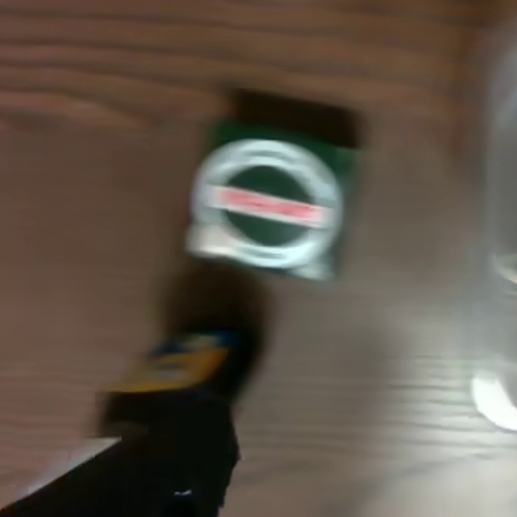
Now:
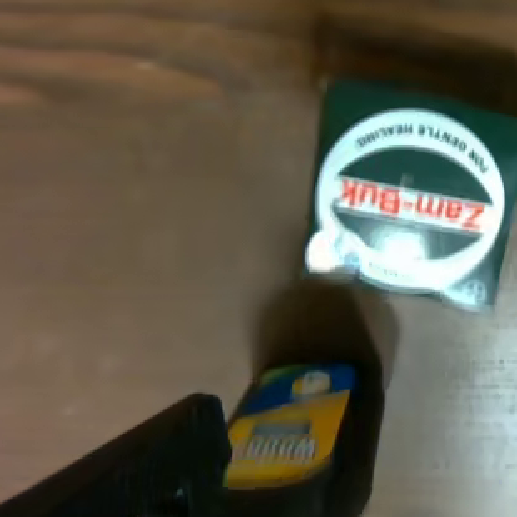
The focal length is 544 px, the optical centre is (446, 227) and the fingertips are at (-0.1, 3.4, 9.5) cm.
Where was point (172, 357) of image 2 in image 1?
[97, 326]
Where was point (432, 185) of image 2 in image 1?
[287, 193]
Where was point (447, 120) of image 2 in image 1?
[296, 149]
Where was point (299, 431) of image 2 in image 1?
[180, 367]
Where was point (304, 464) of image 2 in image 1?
[179, 385]
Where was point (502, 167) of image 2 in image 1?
[338, 182]
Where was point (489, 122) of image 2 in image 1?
[327, 150]
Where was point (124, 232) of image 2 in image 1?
[65, 226]
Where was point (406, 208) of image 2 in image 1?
[268, 209]
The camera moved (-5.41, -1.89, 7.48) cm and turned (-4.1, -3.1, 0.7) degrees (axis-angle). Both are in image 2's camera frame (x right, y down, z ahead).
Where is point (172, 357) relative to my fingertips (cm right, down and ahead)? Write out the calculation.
In image 1: (97, 326)
Lens distortion: small
Corrected for the turn = (97, 326) rotated by (4.1, 3.1, -0.7) degrees = (141, 288)
Disparity in y = 288 − 357 = -69 px
Pixels from centre = 288 − 227 = 61 px
Depth = (focal length × move down − pixels from centre × move ahead) ÷ disparity = (544 × (-1.89) − 61 × 7.48) ÷ (-69) = (-1028.16 − 456.28) ÷ (-69) = -1484.44 ÷ (-69) = 21.5 cm
Right of the camera = (x − centre x) × depth ÷ focal length = (172 − 446) × 21.5 ÷ 544 = -10.8 cm
Down from the camera = (y − centre y) × depth ÷ focal length = (357 − 227) × 21.5 ÷ 544 = 5.1 cm
Offset = (right, down, depth) − fingertips = (-10.8, 5.1, 21.5) − (-0.1, 3.4, 9.5) = (-10.7, 1.7, 12.0) cm
Would the fingertips close on that exact spot? no
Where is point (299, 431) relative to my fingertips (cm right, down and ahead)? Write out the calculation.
In image 1: (180, 367)
Lens distortion: small
Corrected for the turn = (180, 367) rotated by (4.1, 3.1, -0.7) degrees = (221, 326)
Disparity in y = 326 − 431 = -105 px
Pixels from centre = 326 − 227 = 99 px
Depth = (focal length × move down − pixels from centre × move ahead) ÷ disparity = (544 × (-1.89) − 99 × 7.48) ÷ (-105) = (-1028.16 − 740.52) ÷ (-105) = -1768.68 ÷ (-105) = 16.8 cm
Right of the camera = (x − centre x) × depth ÷ focal length = (299 − 446) × 16.8 ÷ 544 = -4.5 cm
Down from the camera = (y − centre y) × depth ÷ focal length = (431 − 227) × 16.8 ÷ 544 = 6.3 cm
Offset = (right, down, depth) − fingertips = (-4.5, 6.3, 16.8) − (-0.1, 3.4, 9.5) = (-4.4, 2.9, 7.3) cm
Would the fingertips close on that exact spot? no
